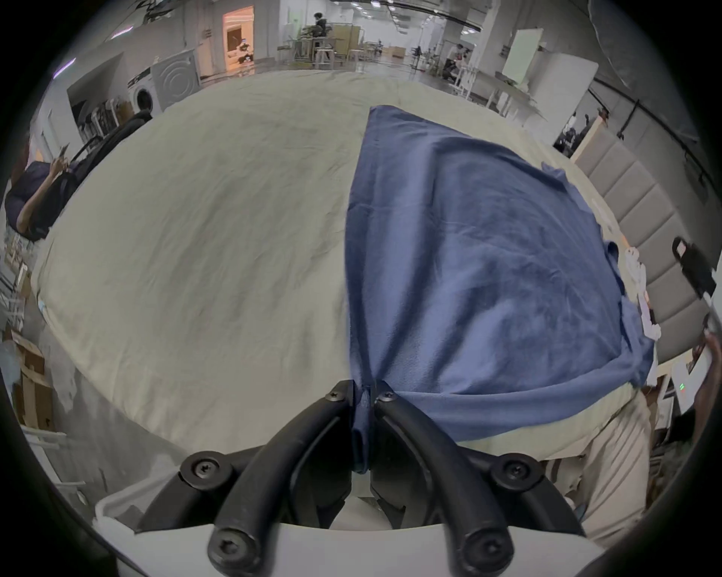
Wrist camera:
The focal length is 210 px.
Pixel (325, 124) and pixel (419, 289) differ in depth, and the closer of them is pixel (419, 289).
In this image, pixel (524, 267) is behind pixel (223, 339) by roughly 2.2 inches.
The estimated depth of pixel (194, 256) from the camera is 5.3 inches.
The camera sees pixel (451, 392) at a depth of 4.7 inches.
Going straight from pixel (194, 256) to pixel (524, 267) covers 11.6 inches.
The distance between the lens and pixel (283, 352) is 4.6 inches.
